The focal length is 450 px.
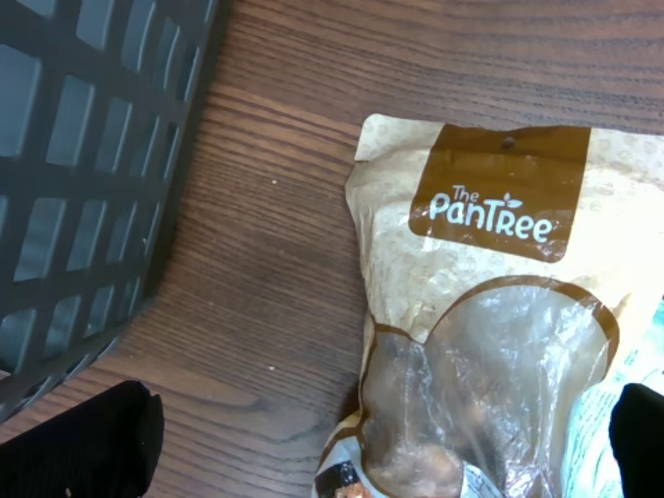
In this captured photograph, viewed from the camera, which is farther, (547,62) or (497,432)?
(547,62)

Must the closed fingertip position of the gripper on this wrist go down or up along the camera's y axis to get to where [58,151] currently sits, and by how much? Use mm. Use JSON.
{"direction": "up", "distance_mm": 62}

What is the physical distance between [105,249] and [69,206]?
0.109 ft

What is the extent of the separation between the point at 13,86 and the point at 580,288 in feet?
0.66

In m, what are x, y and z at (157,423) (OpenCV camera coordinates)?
(-0.037, 0.037, 0.099)

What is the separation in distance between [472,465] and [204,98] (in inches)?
8.87

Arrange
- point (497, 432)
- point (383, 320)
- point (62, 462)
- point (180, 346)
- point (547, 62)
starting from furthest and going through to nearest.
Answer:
point (180, 346) → point (547, 62) → point (383, 320) → point (497, 432) → point (62, 462)

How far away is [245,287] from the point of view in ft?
0.86

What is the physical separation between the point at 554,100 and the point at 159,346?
0.26 metres

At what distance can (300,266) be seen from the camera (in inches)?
10.05

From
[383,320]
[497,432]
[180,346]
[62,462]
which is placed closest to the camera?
[62,462]

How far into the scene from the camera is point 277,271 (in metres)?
0.26

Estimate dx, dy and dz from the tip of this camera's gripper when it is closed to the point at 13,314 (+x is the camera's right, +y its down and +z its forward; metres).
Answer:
(-0.102, -0.014, 0.047)

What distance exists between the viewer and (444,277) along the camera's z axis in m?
0.20

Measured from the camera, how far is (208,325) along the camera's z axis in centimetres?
26.6

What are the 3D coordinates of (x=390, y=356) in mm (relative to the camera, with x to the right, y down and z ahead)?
(27, 49, 203)

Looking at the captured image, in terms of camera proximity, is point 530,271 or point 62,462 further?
point 530,271

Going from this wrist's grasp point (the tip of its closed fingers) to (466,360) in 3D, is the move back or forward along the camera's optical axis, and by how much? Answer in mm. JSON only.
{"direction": "forward", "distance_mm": 93}

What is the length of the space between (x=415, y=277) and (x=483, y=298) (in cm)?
3.1

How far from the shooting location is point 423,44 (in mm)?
238

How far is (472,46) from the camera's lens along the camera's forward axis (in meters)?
0.23

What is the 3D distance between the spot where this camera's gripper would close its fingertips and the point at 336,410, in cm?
17.3

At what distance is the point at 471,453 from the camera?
187 mm

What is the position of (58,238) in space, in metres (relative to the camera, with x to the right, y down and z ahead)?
(-0.085, -0.003, 0.149)

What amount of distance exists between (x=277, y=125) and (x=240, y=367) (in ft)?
0.46

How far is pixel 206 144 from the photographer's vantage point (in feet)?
0.85

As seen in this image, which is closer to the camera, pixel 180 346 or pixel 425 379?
pixel 425 379
